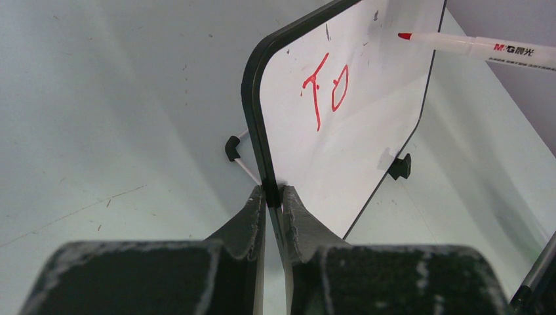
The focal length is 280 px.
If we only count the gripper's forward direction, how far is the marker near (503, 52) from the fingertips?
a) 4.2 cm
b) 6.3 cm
a)
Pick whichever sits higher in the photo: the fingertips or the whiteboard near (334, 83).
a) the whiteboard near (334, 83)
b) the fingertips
a)
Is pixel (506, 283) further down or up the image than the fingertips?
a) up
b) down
b)
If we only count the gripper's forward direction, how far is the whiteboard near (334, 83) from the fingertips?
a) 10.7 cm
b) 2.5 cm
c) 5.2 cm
c)
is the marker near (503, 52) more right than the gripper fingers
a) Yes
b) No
a)
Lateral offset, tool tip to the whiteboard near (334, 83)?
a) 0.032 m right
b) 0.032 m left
a)
